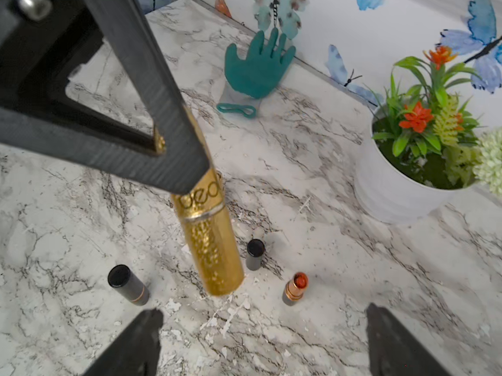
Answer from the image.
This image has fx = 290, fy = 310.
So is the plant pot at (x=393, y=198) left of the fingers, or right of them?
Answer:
right
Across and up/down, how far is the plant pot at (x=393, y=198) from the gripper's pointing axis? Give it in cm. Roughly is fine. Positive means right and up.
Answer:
15, -10
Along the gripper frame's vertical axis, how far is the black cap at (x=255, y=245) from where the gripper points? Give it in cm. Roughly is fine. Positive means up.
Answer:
-13
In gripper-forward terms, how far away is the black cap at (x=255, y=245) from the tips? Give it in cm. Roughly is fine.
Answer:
18
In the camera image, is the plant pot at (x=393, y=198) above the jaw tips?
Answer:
yes
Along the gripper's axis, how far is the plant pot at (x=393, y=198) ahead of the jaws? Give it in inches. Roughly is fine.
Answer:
9
